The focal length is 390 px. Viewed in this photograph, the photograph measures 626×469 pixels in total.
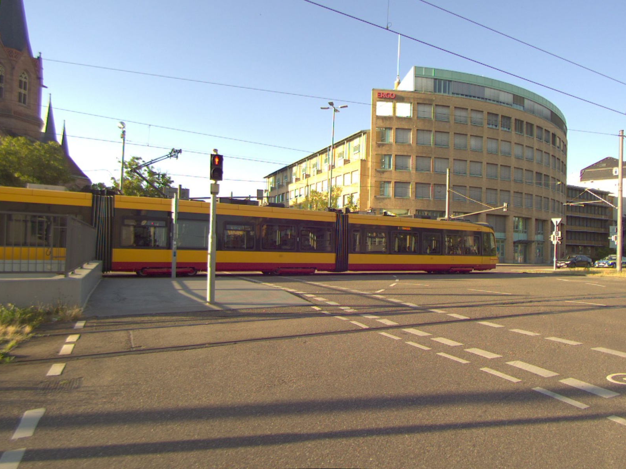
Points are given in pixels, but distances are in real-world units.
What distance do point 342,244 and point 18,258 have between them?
13.6 metres

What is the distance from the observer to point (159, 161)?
17.9 meters

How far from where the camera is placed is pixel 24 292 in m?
7.07

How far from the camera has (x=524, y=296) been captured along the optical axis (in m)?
11.1

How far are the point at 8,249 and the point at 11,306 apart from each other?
9551mm

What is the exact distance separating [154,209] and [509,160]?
54.2 metres

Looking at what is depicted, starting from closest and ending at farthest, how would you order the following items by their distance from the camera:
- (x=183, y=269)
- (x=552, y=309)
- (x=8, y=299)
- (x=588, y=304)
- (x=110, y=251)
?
(x=8, y=299), (x=552, y=309), (x=588, y=304), (x=110, y=251), (x=183, y=269)

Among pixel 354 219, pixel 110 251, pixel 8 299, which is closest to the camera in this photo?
pixel 8 299

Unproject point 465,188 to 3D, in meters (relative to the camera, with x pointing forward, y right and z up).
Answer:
(53.08, 21.31, 6.26)

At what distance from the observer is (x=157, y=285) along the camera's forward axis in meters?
10.5

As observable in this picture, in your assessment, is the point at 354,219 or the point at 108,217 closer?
the point at 108,217

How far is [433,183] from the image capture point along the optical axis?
52163 millimetres

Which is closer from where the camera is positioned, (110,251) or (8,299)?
(8,299)

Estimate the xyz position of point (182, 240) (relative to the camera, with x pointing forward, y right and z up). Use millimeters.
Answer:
(16992, -5665, -278)

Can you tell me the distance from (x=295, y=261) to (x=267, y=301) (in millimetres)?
10541

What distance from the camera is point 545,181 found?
61.8m

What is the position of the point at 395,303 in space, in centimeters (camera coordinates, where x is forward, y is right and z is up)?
(914, 198, -160)

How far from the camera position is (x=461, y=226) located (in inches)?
973

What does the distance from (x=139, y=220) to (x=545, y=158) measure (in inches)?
2571

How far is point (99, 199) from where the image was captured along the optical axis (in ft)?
51.7

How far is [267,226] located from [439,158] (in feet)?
132

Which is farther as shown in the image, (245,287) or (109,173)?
(109,173)

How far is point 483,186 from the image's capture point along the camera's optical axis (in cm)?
5417
